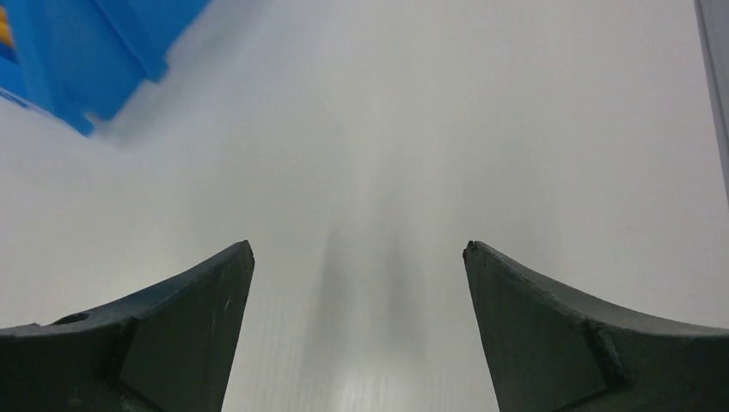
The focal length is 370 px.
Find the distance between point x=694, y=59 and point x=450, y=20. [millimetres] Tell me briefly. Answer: Roughly 235 mm in a straight line.
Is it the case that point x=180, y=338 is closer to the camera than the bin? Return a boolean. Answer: True
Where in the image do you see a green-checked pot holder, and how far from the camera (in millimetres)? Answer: This image doesn't seem to have a green-checked pot holder in it.
